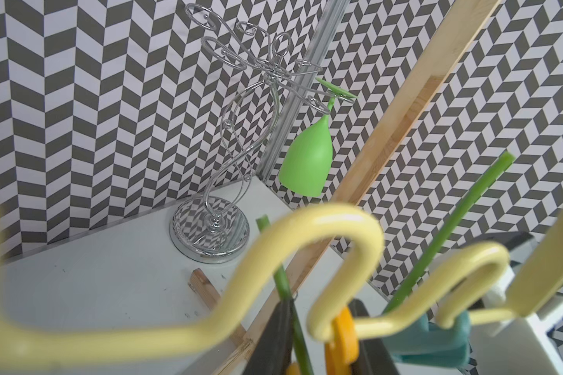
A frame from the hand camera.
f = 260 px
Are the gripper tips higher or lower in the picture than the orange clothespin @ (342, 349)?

higher

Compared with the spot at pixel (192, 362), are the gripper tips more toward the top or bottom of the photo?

top

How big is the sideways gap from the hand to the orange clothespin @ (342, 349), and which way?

right: 0.009 metres

